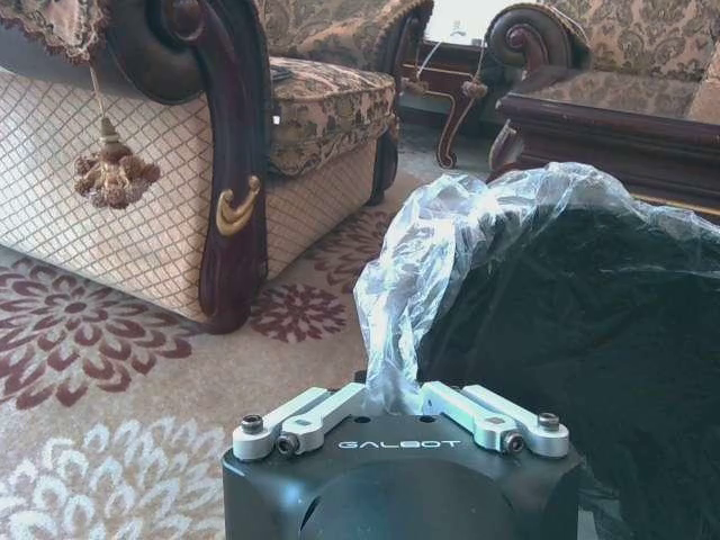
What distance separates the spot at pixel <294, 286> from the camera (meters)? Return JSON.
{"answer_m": 1.082}
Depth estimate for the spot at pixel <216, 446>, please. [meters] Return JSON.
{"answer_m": 0.675}
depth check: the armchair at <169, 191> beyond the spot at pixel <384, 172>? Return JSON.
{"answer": false}
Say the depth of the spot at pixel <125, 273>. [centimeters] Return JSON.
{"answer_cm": 82.6}
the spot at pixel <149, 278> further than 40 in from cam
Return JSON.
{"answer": false}
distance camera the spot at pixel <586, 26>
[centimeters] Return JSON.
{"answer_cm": 196.5}
